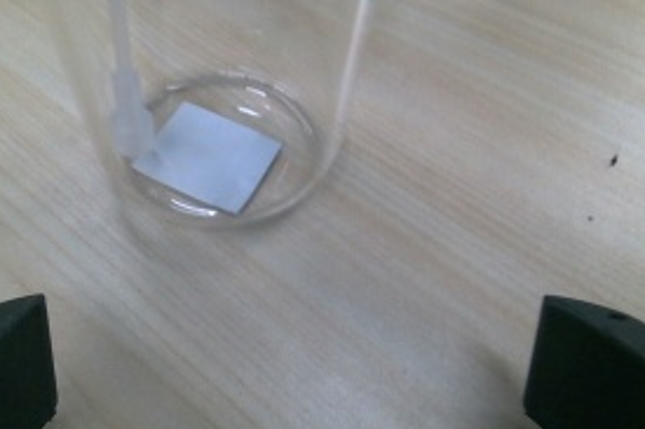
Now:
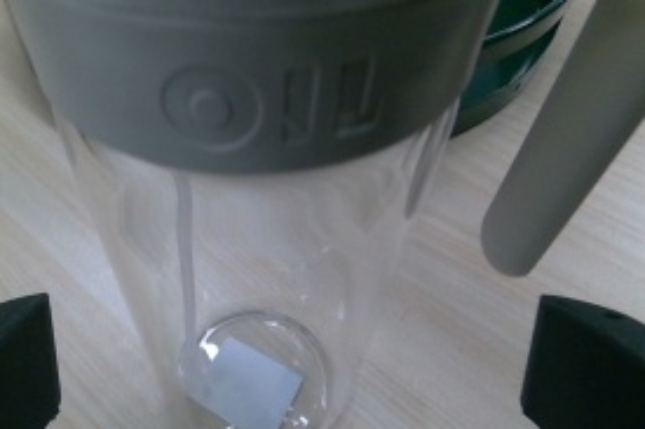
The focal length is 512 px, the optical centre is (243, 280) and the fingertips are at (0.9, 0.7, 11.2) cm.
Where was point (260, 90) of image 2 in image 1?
out of view
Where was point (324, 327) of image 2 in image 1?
[303, 90]
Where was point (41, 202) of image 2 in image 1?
out of view
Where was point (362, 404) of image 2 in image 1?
[354, 173]
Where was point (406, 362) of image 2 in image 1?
[409, 127]
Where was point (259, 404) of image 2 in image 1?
[223, 173]
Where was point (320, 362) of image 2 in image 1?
[300, 128]
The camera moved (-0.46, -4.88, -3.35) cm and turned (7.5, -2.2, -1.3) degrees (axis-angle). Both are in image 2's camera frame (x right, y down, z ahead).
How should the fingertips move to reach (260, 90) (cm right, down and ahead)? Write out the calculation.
Same point in image 1: out of view, so can't triangulate
Depth ≈ 8.1 cm
Right of the camera = (x - centre x) * depth / focal length = (260 - 243) * 8.1 / 512 = 0.3 cm
Down from the camera = (y - centre y) * depth / focal length = (90 - 280) * 8.1 / 512 = -3.0 cm
Offset = (right, down, depth) - fingertips = (0.3, -3.0, 8.1) - (0.9, 0.7, 11.2) = (-0.6, -3.7, -3.1) cm
Between the fingers? no
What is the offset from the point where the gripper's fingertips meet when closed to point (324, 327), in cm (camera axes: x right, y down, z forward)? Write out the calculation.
Same point in image 1: (303, 90)
Lens distortion: small
With the camera's turn undone = (303, 90) rotated by (-7.5, 2.2, 1.3) degrees = (324, 164)
Shift in y = 164 - 327 = -163 px
Pixels from centre = 164 - 280 = -116 px
Depth = (focal length * move down - pixels from centre * move ahead) / shift = (512 * (-4.88) - (-116) * (-3.35)) / (-163) = (-2498.56 - 388.6) / (-163) = -2887.16 / (-163) = 17.7 cm
Right of the camera = (x - centre x) * depth / focal length = (324 - 243) * 17.7 / 512 = 2.8 cm
Down from the camera = (y - centre y) * depth / focal length = (327 - 280) * 17.7 / 512 = 1.6 cm
Offset = (right, down, depth) - fingertips = (2.8, 1.6, 17.7) - (0.9, 0.7, 11.2) = (1.9, 0.9, 6.5) cm
Between the fingers? no
